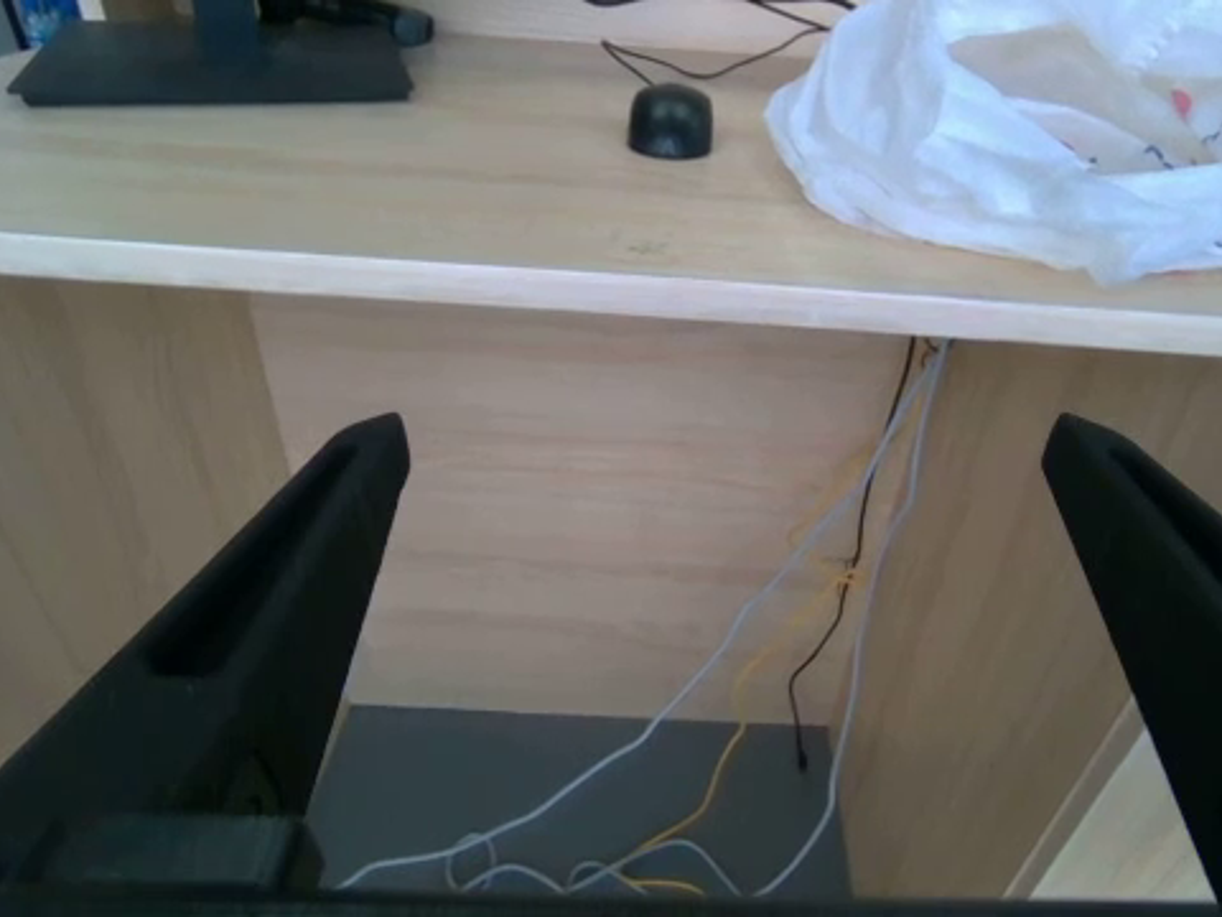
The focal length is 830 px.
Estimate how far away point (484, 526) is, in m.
1.060
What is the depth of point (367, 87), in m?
0.550
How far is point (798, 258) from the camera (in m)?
0.387
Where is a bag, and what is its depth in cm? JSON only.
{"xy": [1098, 141], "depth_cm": 50.9}
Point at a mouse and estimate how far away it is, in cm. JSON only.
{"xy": [668, 126], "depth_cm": 48.9}
